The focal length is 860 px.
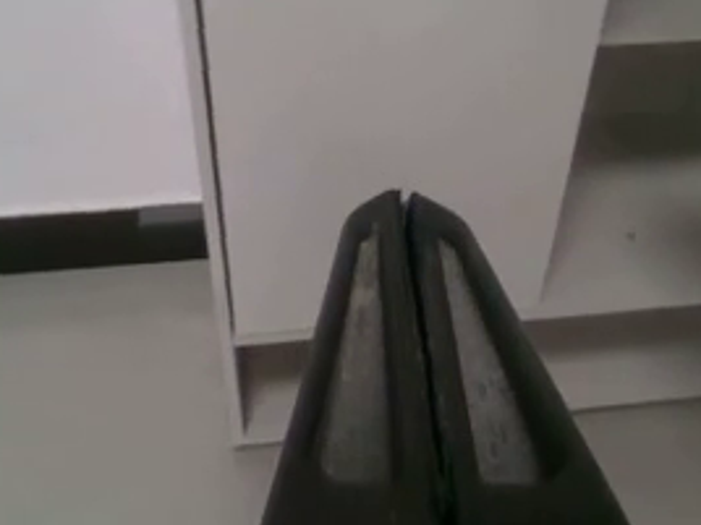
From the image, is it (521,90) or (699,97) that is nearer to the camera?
(521,90)

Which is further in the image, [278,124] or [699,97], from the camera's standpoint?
[699,97]

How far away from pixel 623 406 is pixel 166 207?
470 millimetres

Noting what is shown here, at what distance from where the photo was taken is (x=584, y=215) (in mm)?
746

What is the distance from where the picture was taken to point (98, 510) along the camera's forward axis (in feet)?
2.212

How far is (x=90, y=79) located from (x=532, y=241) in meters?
0.411

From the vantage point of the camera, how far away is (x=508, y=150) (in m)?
0.551

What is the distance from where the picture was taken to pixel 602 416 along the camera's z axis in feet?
2.505

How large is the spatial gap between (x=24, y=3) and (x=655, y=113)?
0.591 metres

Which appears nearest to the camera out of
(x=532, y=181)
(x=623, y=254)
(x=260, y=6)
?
(x=260, y=6)

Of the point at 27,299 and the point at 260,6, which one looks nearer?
the point at 260,6

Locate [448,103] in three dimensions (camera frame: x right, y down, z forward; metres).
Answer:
(0.060, -0.098, 0.519)

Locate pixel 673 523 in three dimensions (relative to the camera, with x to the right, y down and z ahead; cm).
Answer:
(26.2, 21.2, 68.9)

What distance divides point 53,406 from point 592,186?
51.9 cm

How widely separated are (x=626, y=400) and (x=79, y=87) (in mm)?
564

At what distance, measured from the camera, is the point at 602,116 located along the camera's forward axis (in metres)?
0.834

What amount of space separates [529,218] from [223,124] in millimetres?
226

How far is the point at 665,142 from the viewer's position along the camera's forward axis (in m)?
0.809

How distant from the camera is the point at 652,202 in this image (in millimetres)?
754

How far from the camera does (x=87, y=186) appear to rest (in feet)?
2.651

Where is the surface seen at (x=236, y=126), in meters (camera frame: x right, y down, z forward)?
(-0.067, -0.081, 0.501)

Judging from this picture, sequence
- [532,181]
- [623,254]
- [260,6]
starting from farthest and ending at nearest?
1. [623,254]
2. [532,181]
3. [260,6]

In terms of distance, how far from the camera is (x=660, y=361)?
796mm
